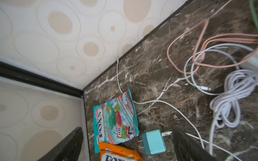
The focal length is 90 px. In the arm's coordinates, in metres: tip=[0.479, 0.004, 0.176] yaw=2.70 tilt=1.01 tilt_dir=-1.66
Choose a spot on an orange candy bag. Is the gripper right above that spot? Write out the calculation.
Orange candy bag: at (118, 154)
Going straight down, the gripper lands at: (157, 129)
Gap right in the image ≈ -0.108 m
Gap up in the image ≈ -0.054 m
Image right, in the arm's axes = (cos(yaw), sin(yaw)) = (cos(2.70), sin(2.70)) = (-0.904, 0.427)
Image up, in the arm's axes = (-sin(yaw), cos(yaw)) = (-0.427, -0.904)
Move = gap right × image right + gap up × image up = -0.108 × (-0.904, 0.427) + (-0.054) × (-0.427, -0.904) = (0.121, 0.003) m
New position = tip + move = (0.479, 0.004) + (0.121, 0.003) = (0.600, 0.007) m
Distance to move = √(0.121² + 0.003²) = 0.121 m
Lined up (within 0.02 m)? 0.121 ≥ 0.02, so no
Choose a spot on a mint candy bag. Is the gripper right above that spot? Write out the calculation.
Mint candy bag: at (115, 118)
Going straight down, the gripper lands at: (157, 129)
Gap right in the image ≈ -0.113 m
Gap up in the image ≈ 0.028 m
Image right, in the arm's axes = (cos(yaw), sin(yaw)) = (cos(2.70), sin(2.70)) = (-0.904, 0.427)
Image up, in the arm's axes = (-sin(yaw), cos(yaw)) = (-0.427, -0.904)
Move = gap right × image right + gap up × image up = -0.113 × (-0.904, 0.427) + 0.028 × (-0.427, -0.904) = (0.090, -0.074) m
New position = tip + move = (0.479, 0.004) + (0.090, -0.074) = (0.569, -0.070) m
Distance to move = √(0.090² + (-0.074)²) = 0.117 m
Lined up (within 0.02 m)? 0.117 ≥ 0.02, so no
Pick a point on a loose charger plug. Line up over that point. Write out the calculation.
Loose charger plug: at (153, 141)
Going straight down, the gripper lands at: (157, 129)
Gap right in the image ≈ -0.011 m
Gap up in the image ≈ -0.023 m
Image right, in the arm's axes = (cos(yaw), sin(yaw)) = (cos(2.70), sin(2.70)) = (-0.904, 0.427)
Image up, in the arm's axes = (-sin(yaw), cos(yaw)) = (-0.427, -0.904)
Move = gap right × image right + gap up × image up = -0.011 × (-0.904, 0.427) + (-0.023) × (-0.427, -0.904) = (0.020, 0.016) m
New position = tip + move = (0.479, 0.004) + (0.020, 0.016) = (0.499, 0.020) m
Distance to move = √(0.020² + 0.016²) = 0.026 m
Lined up before moving (within 0.02 m)? 0.026 ≥ 0.02, so no
